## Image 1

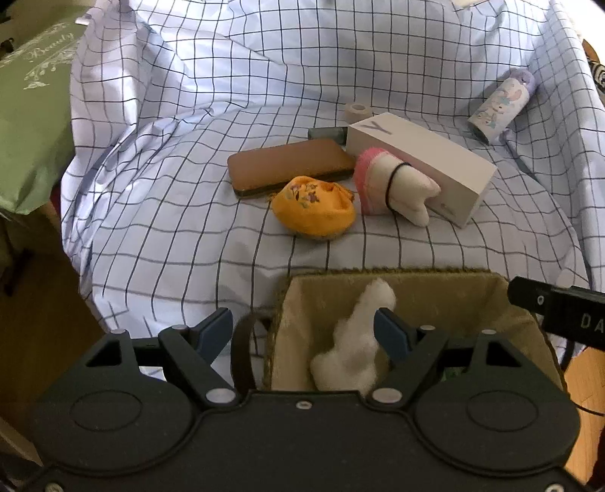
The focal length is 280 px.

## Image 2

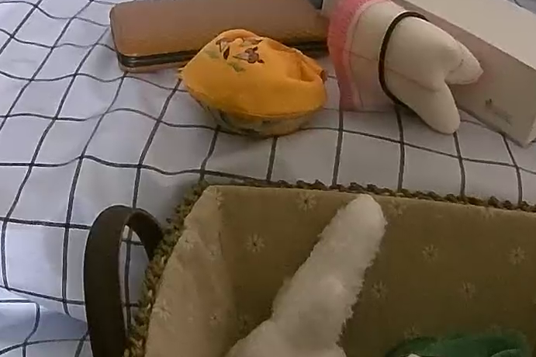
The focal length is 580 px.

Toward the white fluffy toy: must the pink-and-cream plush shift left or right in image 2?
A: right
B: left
B
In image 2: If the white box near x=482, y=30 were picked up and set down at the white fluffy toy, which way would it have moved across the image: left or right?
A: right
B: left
B
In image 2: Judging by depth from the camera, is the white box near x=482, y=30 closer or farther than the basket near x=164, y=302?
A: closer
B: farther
B
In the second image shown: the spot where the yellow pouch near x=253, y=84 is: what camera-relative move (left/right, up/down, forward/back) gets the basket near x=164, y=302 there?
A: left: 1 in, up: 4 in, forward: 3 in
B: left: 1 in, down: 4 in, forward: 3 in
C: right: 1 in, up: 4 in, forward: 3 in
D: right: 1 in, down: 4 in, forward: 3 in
C
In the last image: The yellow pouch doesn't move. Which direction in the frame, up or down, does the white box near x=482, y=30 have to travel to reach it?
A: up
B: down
B
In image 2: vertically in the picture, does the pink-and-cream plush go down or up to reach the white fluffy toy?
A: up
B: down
B
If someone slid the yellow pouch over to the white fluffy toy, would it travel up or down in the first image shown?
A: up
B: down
B
